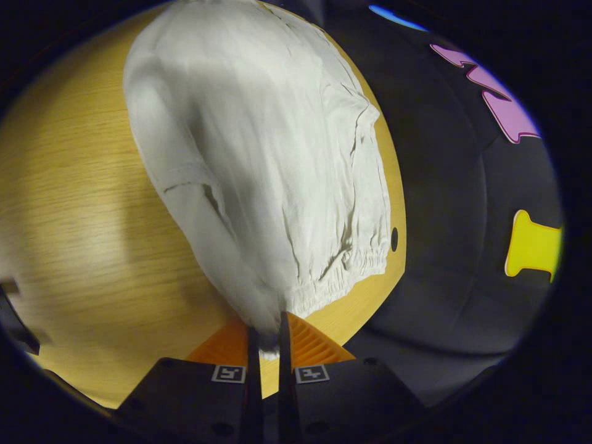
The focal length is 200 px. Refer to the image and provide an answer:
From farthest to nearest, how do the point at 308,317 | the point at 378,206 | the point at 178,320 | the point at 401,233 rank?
the point at 401,233, the point at 378,206, the point at 308,317, the point at 178,320

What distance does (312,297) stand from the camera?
173 mm

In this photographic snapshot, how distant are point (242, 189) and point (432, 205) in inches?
18.69

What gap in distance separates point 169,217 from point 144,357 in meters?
0.11

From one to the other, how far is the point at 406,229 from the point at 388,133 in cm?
29.0

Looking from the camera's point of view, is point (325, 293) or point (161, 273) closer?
point (161, 273)

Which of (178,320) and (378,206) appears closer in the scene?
(178,320)

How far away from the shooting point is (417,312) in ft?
1.46

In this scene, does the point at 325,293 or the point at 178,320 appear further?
the point at 325,293

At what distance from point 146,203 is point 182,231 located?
29 mm

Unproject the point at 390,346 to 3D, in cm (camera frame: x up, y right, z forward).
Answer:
(-40.7, 30.0, 42.3)

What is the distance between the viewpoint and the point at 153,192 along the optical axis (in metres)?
0.09

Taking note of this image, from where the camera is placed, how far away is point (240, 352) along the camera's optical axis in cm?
7.6

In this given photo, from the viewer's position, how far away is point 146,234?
0.284 feet

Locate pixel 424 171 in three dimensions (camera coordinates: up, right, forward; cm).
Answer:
(14.3, 32.8, 40.5)

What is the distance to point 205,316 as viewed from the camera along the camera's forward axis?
0.359ft

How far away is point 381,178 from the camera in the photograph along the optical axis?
299 mm

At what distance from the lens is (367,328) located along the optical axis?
51.1cm

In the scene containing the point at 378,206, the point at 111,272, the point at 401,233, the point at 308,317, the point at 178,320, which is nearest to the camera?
the point at 111,272

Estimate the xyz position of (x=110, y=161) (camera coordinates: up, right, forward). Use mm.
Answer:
(41, -101, 68)

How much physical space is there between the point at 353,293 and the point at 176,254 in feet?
0.75

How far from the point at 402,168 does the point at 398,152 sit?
0.164 ft

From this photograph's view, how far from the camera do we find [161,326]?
0.282 ft
